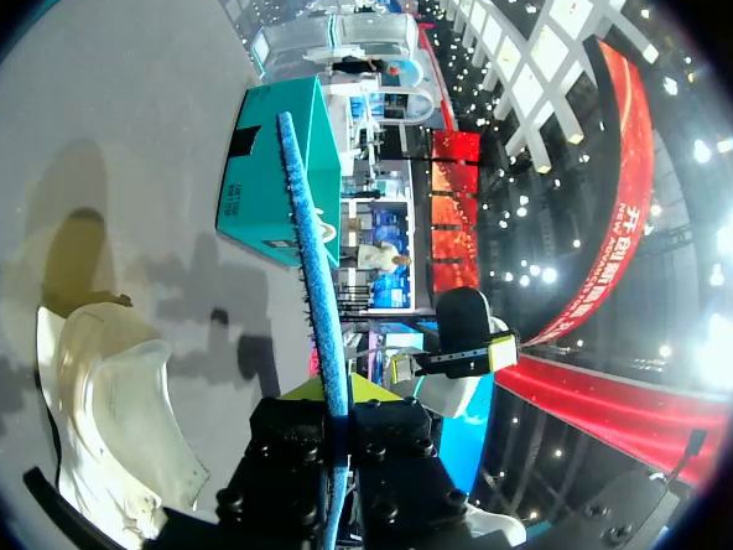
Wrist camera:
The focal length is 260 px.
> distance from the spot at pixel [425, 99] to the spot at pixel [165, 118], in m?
6.50
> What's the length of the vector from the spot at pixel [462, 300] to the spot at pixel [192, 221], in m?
0.36
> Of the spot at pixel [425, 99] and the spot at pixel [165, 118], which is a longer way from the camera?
spot at pixel [425, 99]
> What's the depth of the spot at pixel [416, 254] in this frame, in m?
6.45
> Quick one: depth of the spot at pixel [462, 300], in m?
0.31
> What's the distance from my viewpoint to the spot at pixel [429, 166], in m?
6.46
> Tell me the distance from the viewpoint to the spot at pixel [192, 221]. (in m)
0.29
